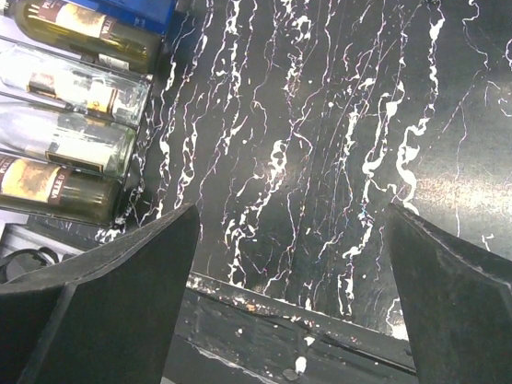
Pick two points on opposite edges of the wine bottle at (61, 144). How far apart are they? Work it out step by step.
Physical size ≈ 8.1 cm
Edges: (57, 163), (69, 112)
Size in pixels = √((69 - 57)² + (163 - 112)²) = 52 px
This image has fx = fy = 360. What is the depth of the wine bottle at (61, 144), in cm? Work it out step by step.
Distance = focal length × physical size / size in pixels = 360 × 8.1 / 52 = 56.1 cm
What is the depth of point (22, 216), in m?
0.748
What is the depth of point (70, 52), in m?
0.577
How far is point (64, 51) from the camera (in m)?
0.576
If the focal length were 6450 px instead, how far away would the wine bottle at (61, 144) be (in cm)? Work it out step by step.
Distance = focal length × physical size / size in pixels = 6450 × 8.1 / 52 = 1004.7 cm
